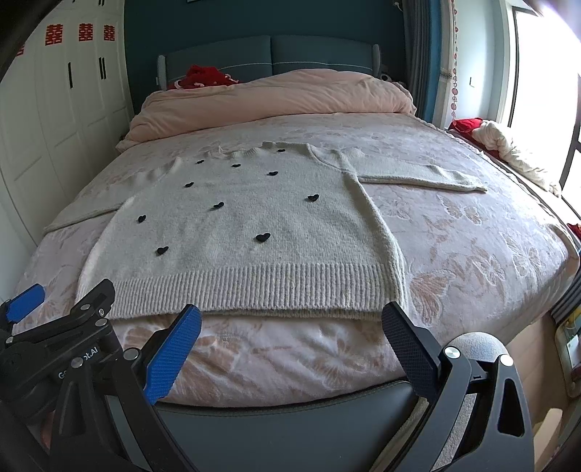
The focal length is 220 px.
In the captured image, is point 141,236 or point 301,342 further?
point 141,236

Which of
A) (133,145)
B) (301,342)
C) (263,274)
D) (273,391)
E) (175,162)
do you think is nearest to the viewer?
(273,391)

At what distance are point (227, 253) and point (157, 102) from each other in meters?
1.27

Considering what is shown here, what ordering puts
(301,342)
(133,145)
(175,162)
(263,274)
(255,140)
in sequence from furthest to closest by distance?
(133,145) → (255,140) → (175,162) → (263,274) → (301,342)

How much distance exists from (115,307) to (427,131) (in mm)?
1373

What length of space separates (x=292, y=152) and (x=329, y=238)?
349 mm

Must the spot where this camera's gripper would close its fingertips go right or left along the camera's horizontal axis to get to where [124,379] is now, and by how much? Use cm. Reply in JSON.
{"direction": "left", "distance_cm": 5.7}

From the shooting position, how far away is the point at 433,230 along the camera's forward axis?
0.34 meters

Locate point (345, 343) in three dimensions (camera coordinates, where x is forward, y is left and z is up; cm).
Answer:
(21.2, -5.5, -10.0)

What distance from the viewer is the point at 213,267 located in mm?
270

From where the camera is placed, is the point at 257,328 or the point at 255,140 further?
the point at 255,140

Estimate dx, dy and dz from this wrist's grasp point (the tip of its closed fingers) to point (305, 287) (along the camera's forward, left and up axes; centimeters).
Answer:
(11.9, -1.4, -1.0)

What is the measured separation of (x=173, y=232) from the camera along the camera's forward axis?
329mm

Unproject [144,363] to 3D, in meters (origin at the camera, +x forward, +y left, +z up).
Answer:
(0.061, 0.054, -0.043)

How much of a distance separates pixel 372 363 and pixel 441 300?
128 mm

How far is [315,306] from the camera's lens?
0.23m

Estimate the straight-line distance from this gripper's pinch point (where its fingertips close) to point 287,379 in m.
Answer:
0.11

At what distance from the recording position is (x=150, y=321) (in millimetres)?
217

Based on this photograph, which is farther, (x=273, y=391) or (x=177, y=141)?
(x=177, y=141)

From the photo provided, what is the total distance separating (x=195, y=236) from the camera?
0.32 m

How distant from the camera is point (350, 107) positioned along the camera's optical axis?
112.1 centimetres

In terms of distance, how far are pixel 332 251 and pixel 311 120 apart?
0.85 meters

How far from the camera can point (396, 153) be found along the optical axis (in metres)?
0.62

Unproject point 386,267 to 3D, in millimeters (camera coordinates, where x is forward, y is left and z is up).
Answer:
(258, -116, -26)

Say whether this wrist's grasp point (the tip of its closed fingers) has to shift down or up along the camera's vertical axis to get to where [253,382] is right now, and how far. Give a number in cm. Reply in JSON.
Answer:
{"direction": "down", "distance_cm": 9.3}

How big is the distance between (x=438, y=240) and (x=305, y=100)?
1047 mm

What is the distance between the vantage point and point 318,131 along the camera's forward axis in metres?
0.76
